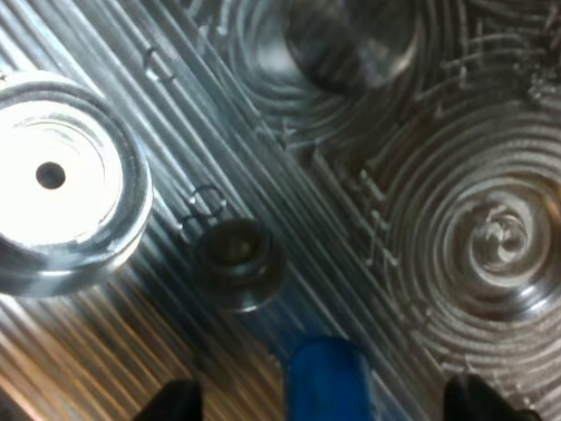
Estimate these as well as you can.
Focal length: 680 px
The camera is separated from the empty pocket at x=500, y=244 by 13.8 cm.
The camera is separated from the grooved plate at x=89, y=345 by 13.0 cm.
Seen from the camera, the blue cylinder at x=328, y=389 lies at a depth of 12.1 cm.
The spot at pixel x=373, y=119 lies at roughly 12.9 cm from the camera.
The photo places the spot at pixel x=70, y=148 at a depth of 12.4 cm.
